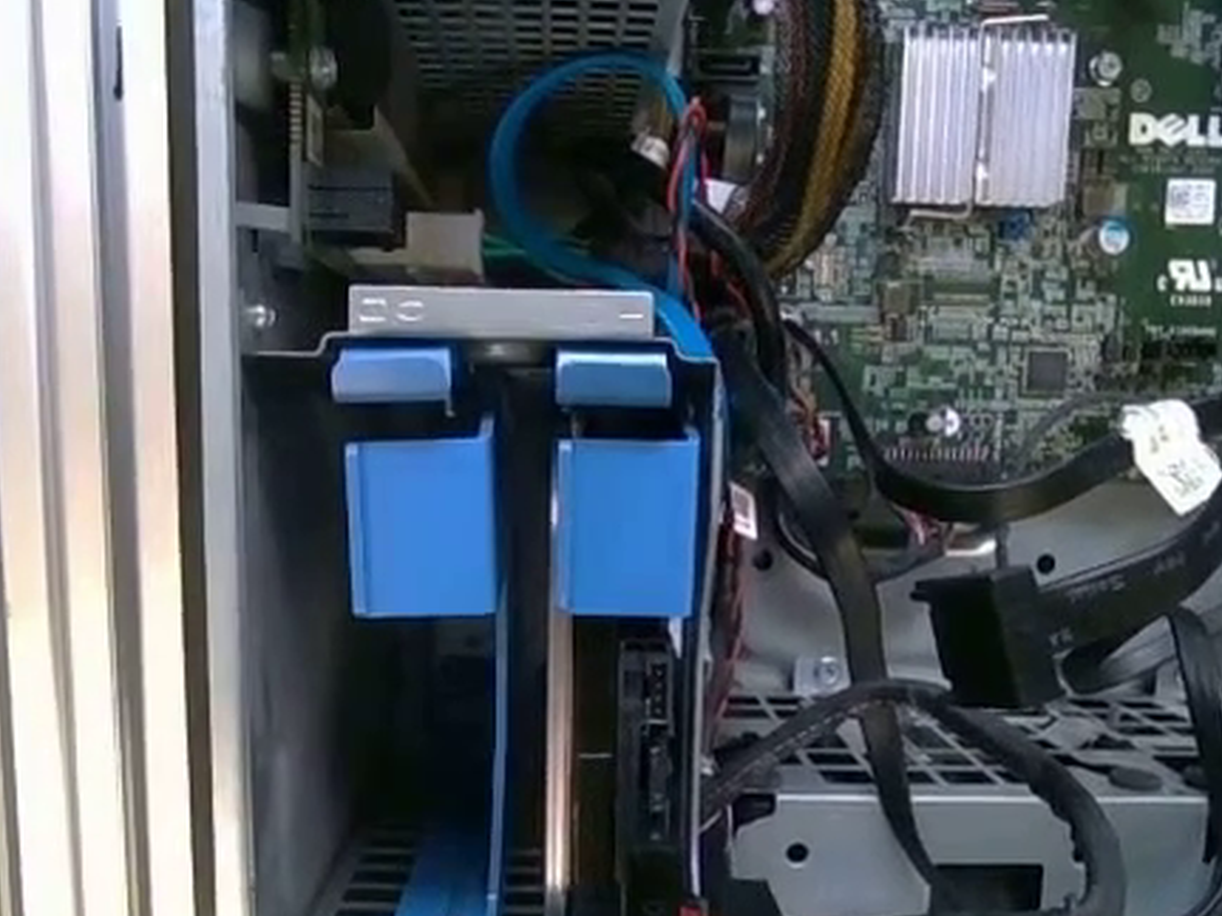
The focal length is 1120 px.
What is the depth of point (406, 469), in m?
0.164
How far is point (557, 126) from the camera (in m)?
0.234
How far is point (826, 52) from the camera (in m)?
0.210
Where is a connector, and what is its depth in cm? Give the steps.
Position in the image: (993, 650)
Edge pixels: (972, 574), (1002, 707)
Size in pixels = √((1002 - 972)² + (707 - 574)²) = 136 px
Physical size ≈ 1.5 cm
Depth = focal length · physical size / size in pixels = 1120 · 1.5 / 136 = 12.4 cm
